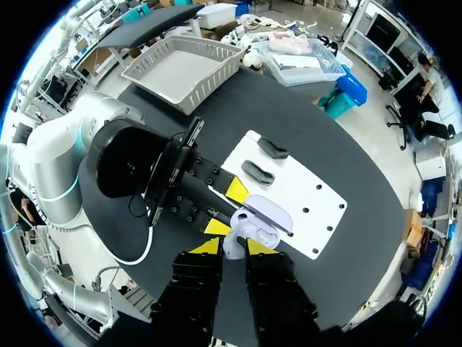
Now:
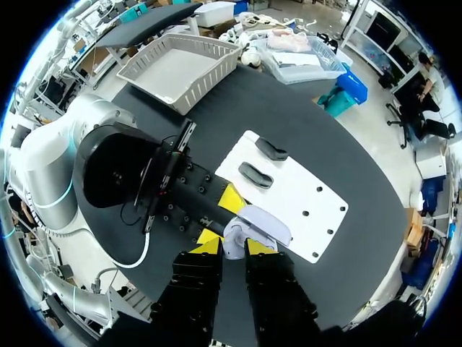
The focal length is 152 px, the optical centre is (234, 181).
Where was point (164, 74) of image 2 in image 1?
[168, 74]
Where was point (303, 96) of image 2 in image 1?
[304, 98]
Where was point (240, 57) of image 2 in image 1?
[241, 59]
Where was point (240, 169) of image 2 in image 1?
[242, 167]
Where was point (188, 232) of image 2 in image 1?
[195, 222]
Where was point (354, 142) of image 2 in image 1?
[353, 142]
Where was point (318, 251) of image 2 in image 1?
[318, 247]
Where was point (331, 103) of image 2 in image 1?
[331, 104]
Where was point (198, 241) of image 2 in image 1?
[206, 231]
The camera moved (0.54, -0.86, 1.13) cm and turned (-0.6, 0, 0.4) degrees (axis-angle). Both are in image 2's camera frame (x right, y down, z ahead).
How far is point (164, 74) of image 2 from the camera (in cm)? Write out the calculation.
Match in image 1: (168, 74)
Lens distortion: too large to triangulate
Estimated depth ≈ 36.6 cm
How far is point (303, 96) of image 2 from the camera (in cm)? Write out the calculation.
Match in image 1: (304, 98)
Lens distortion: too large to triangulate
Estimated depth ≈ 33.2 cm
